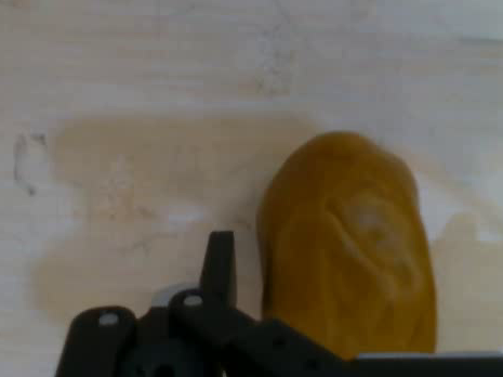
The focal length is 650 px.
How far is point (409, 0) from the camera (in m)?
0.243
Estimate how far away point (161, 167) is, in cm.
24.1
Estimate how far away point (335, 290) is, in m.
0.184
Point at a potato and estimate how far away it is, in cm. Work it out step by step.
Position in the image: (347, 271)
Opposite edges: (261, 250), (425, 239)
Apparent size = √((425 − 261)² + (250 − 239)²) = 164 px
Physical size ≈ 5.0 cm
Depth = focal length × physical size / apparent size = 650 × 5.0 / 164 = 19.8 cm
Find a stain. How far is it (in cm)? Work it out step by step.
Position in the image: (155, 180)
Opposite edges: (169, 117), (176, 282)
Apparent size = √((176 − 169)² + (282 − 117)²) = 165 px
Physical size ≈ 6.0 cm
Depth = focal length × physical size / apparent size = 650 × 6.0 / 165 = 23.6 cm
